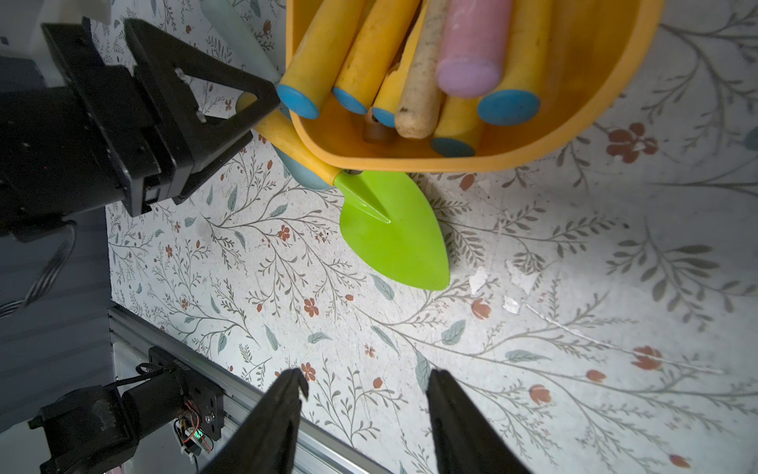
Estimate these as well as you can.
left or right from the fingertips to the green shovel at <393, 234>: Right.
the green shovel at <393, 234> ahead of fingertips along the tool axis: 12.2 centimetres.
